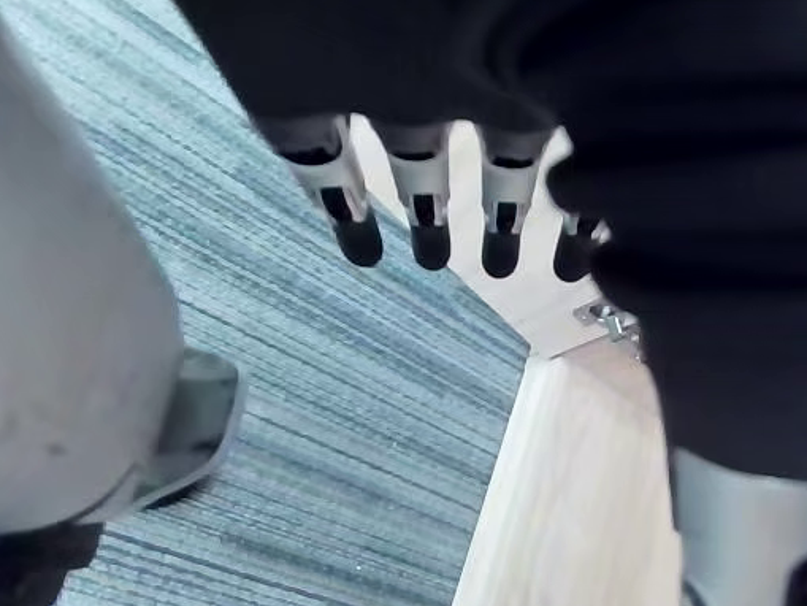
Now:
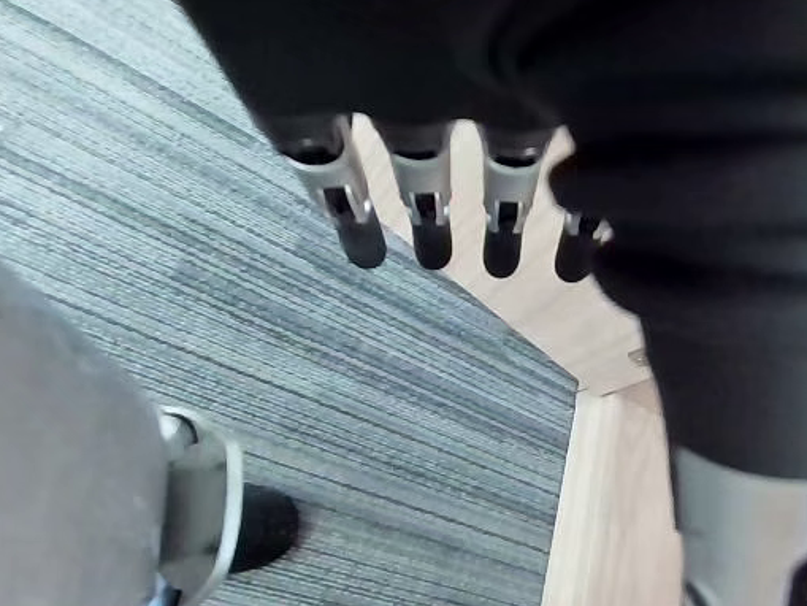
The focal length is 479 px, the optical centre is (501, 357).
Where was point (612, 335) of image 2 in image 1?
[559, 293]
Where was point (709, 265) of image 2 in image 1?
on the gripper
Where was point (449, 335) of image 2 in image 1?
[396, 283]
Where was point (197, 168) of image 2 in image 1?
[136, 78]
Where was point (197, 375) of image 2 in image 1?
hidden
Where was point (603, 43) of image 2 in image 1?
on the gripper
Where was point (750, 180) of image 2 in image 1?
on the gripper
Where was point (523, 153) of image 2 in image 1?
on the gripper
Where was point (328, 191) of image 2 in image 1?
on the gripper
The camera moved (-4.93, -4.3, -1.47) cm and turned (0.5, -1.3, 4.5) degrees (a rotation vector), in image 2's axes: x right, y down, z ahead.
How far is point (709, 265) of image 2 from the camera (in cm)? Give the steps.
Match in image 1: it moves with the camera, so can't triangulate
Estimated depth ≈ 4.7 cm
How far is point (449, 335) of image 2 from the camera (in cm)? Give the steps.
Match in image 1: (396, 283)
Lens distortion: small
With the camera's turn undone = (396, 283) rotated by (-0.5, 1.3, -4.5) degrees = (402, 296)
Shift in x = 402 − 449 = -47 px
Pixels from centre = 402 − 501 = -99 px
Depth = (focal length × move right − pixels from centre × move ahead) / shift = (479 × (-4.93) − (-99) × (-1.47)) / (-47) = (-2361.47 − 145.53) / (-47) = -2507 / (-47) = 53.3 cm
